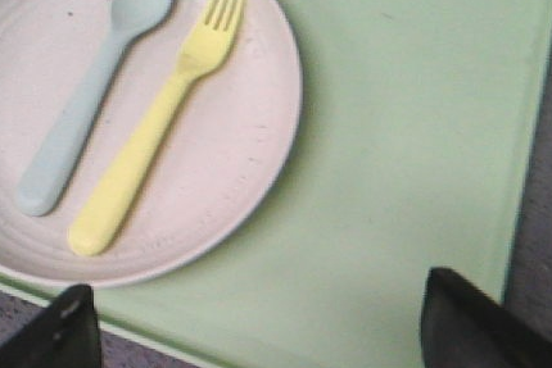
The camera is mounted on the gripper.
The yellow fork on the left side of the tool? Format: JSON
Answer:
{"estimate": true}
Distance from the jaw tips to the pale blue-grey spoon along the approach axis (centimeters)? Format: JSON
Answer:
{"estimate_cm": 21.9}
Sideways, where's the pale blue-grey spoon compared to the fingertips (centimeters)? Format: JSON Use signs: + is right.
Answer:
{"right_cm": -8.7}
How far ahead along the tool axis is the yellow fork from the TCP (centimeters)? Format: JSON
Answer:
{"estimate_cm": 20.4}
